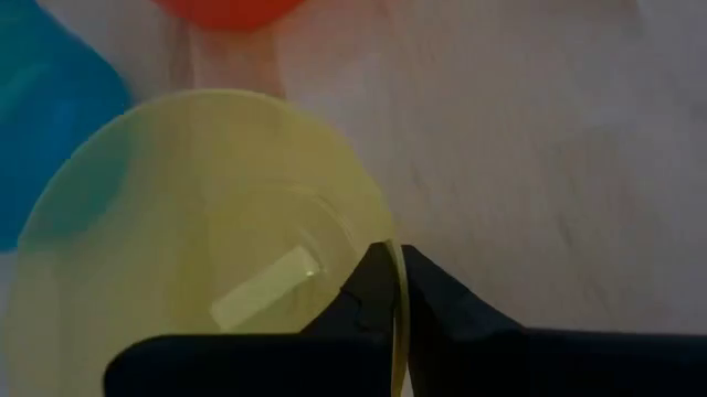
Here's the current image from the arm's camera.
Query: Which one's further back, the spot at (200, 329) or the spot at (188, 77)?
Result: The spot at (188, 77).
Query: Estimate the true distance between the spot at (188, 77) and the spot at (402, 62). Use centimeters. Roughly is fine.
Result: About 11 centimetres.
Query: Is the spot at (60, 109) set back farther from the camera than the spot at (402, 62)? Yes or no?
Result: Yes.
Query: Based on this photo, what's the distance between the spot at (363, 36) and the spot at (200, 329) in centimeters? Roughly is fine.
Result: About 14 centimetres.
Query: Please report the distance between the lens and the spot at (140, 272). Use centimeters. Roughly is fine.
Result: About 14 centimetres.
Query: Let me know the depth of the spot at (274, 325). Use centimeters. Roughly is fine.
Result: About 14 centimetres.
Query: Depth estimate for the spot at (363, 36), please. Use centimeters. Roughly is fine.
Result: About 16 centimetres.
